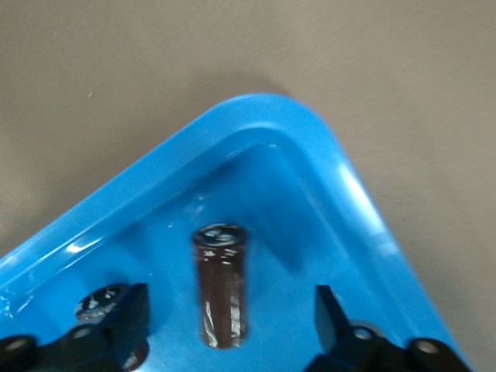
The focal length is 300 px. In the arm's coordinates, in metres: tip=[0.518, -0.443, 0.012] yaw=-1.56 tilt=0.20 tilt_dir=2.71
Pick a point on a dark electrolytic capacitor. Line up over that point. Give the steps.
Dark electrolytic capacitor: at (222, 283)
Where the gripper would land: (231, 302)
Gap right in the image ≈ -0.003 m
Gap up in the image ≈ 0.018 m
Image right, in the arm's axes = (cos(yaw), sin(yaw)) = (cos(-1.56), sin(-1.56)) = (0.011, -1.000)
Image up, in the arm's axes = (-sin(yaw), cos(yaw)) = (1.000, 0.011)
Move = gap right * image right + gap up * image up = -0.003 * (0.011, -1.000) + 0.018 * (1.000, 0.011) = (0.018, 0.003) m
Target = tip + move = (0.518, -0.443) + (0.018, 0.003) = (0.536, -0.440) m
Distance to move = sqrt(0.018^2 + 0.003^2) = 0.018 m
Lined up to begin with (within 0.02 m)? 0.018 < 0.02, so yes
